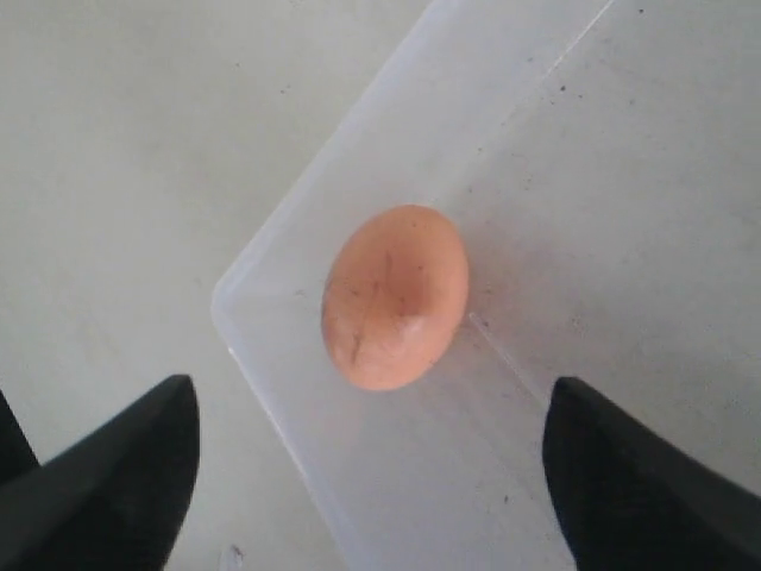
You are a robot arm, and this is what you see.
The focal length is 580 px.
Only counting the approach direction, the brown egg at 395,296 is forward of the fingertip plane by 0.04 metres.
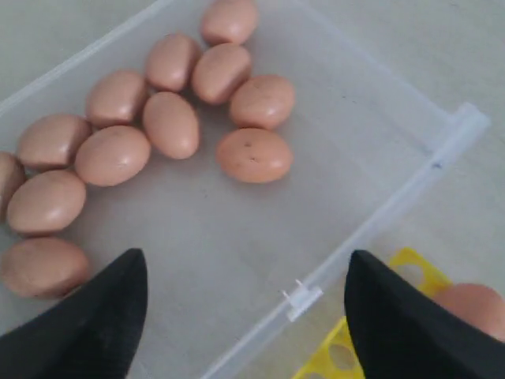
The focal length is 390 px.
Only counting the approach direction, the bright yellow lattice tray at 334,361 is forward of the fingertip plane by 0.11 metres.
